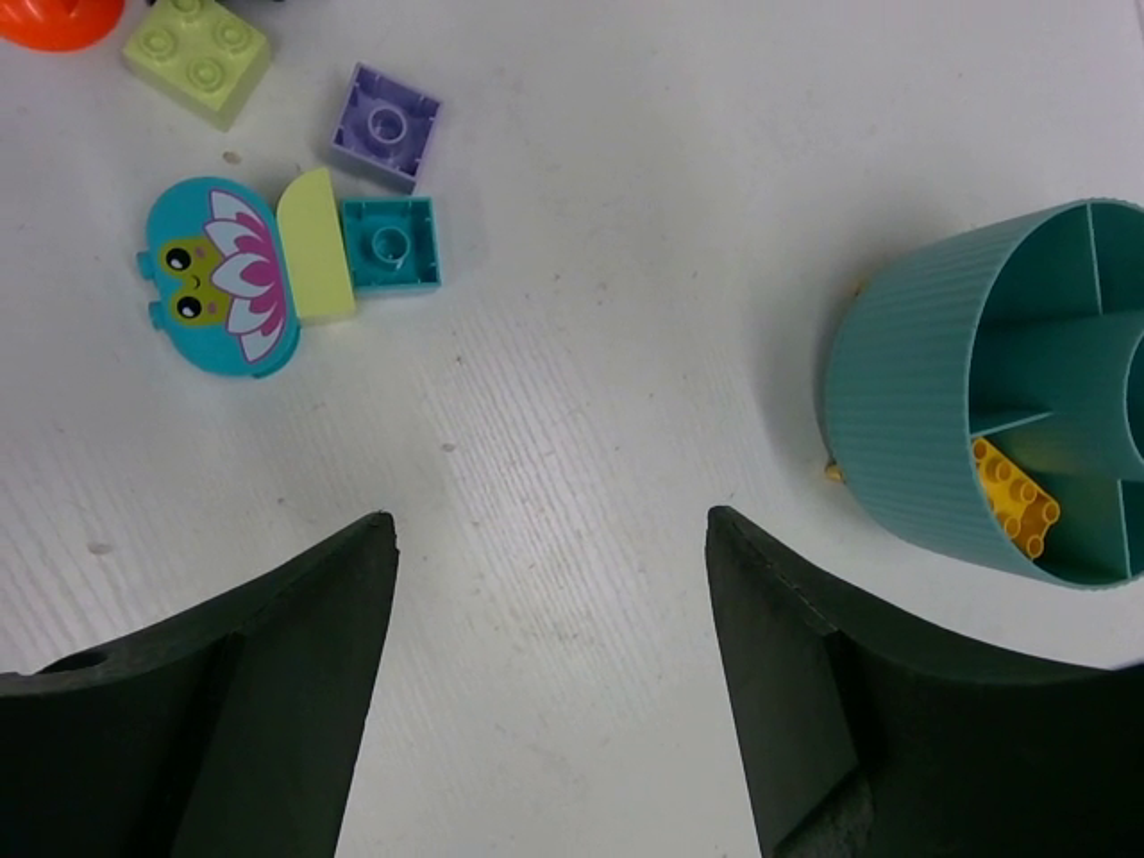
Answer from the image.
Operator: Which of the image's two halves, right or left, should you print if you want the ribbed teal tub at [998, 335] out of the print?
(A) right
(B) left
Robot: (B) left
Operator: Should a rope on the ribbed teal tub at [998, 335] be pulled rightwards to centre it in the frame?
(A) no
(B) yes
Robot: (A) no
